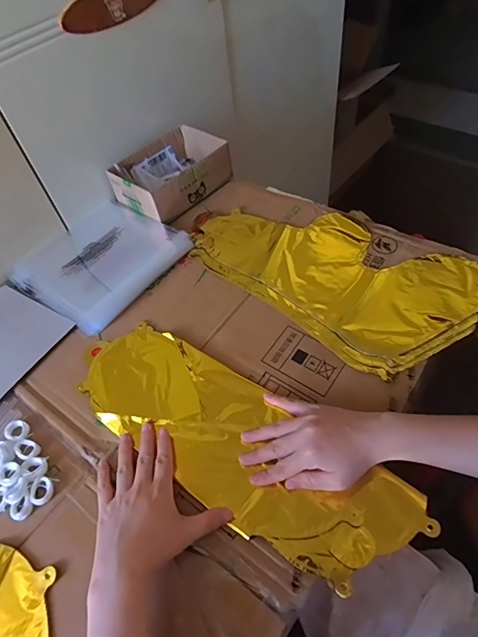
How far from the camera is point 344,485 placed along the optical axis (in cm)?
39.6

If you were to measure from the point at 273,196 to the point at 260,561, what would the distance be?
569 mm

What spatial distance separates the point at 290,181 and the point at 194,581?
1.34m

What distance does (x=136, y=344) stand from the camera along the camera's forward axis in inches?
21.16

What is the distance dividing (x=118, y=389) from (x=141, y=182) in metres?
0.38

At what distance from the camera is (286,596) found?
0.37 m

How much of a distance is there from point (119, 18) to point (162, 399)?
569mm

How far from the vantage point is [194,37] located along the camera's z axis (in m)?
0.76

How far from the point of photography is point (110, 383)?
507 millimetres

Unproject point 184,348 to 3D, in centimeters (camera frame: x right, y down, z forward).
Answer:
(-7.1, 4.0, 52.5)

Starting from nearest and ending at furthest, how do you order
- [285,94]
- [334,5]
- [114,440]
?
[114,440]
[334,5]
[285,94]

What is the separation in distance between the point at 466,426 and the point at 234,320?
0.991 ft

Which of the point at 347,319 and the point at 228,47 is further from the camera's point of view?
the point at 228,47

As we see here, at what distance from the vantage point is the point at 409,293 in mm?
568

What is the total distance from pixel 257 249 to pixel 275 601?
454 mm

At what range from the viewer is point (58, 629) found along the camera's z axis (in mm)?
367

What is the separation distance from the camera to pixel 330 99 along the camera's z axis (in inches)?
49.36

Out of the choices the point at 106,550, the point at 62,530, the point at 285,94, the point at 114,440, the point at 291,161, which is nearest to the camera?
the point at 106,550

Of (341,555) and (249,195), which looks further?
(249,195)

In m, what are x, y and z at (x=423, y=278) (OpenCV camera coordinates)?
(0.266, -0.058, 0.581)

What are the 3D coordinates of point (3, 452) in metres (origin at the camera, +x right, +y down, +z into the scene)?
(-0.273, 0.155, 0.467)

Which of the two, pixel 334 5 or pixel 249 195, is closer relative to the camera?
pixel 249 195

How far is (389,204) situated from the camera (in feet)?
6.93
